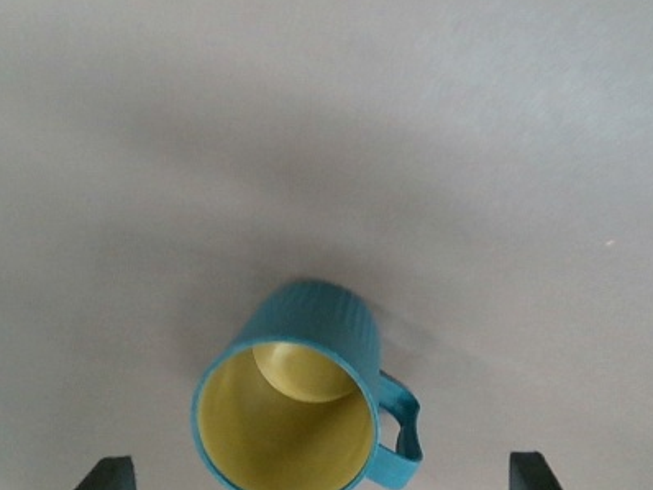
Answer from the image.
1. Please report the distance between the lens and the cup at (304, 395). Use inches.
14.5 inches.
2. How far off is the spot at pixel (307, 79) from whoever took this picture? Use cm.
32.8 centimetres.
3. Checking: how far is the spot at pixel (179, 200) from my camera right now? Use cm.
35.3 centimetres.
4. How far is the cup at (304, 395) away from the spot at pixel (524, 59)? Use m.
0.219 metres.
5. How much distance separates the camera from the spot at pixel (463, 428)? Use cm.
36.0 centimetres.
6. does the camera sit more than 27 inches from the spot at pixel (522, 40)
No.
